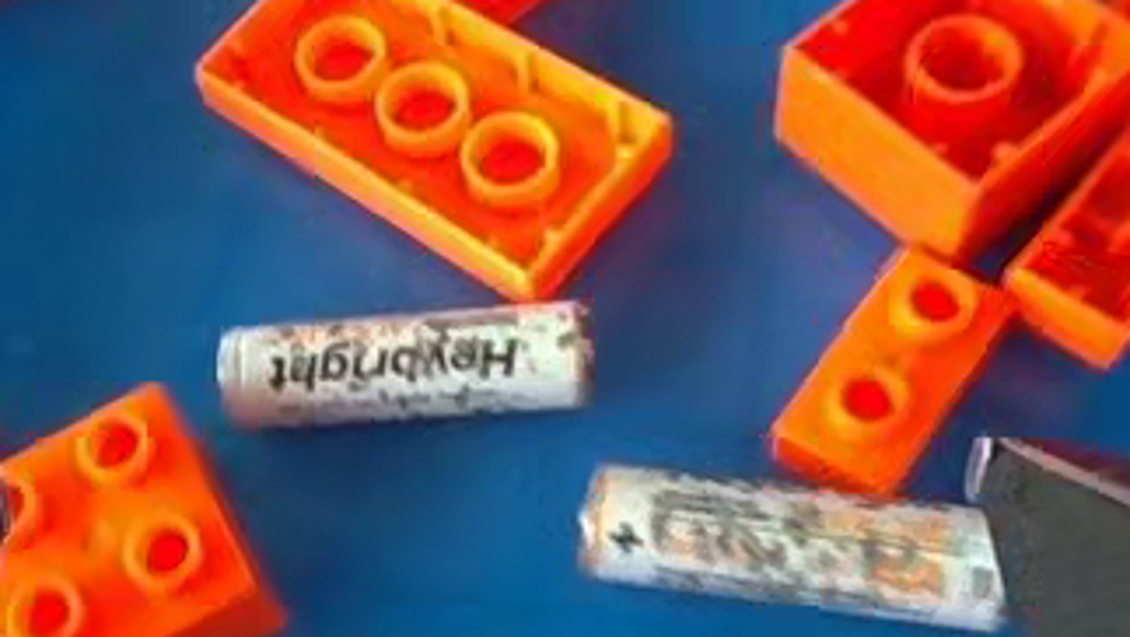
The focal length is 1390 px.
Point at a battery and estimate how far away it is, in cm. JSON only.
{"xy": [739, 540], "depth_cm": 15.2}
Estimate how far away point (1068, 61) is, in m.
0.164
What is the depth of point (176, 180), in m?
0.200
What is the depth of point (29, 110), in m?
0.211
